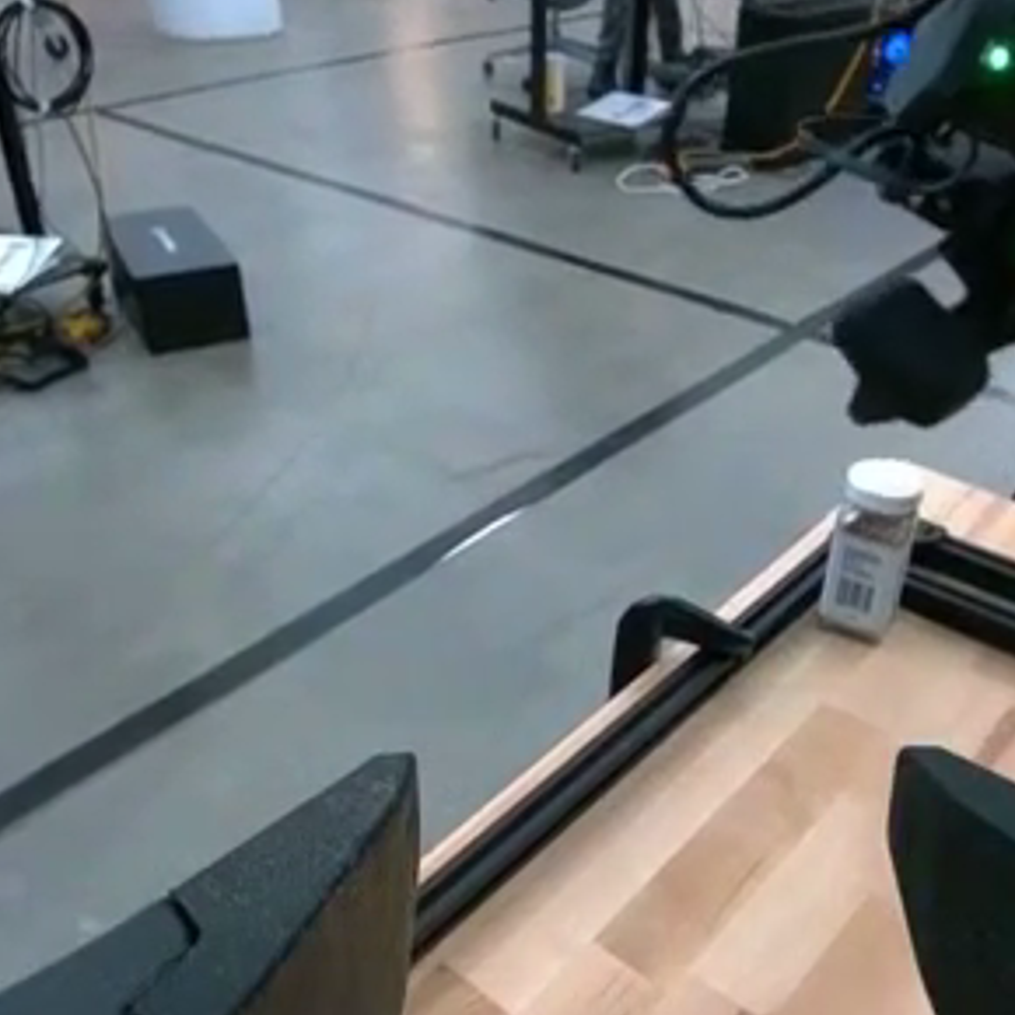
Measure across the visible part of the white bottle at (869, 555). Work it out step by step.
Real size: about 11.2 cm
Endpoints: (855, 636), (886, 461)
Apparent size = sqrt((886 - 855)^2 + (636 - 461)^2) = 178 px
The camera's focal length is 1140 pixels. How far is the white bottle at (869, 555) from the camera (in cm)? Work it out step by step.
Depth = focal length * real size / apparent size = 1140 * 11.2 / 178 = 71.7 cm
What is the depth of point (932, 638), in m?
0.720
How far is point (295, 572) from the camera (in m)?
2.275
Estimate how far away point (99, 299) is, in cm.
322.3
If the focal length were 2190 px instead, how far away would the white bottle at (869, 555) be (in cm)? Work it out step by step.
Depth = focal length * real size / apparent size = 2190 * 11.2 / 178 = 137.8 cm
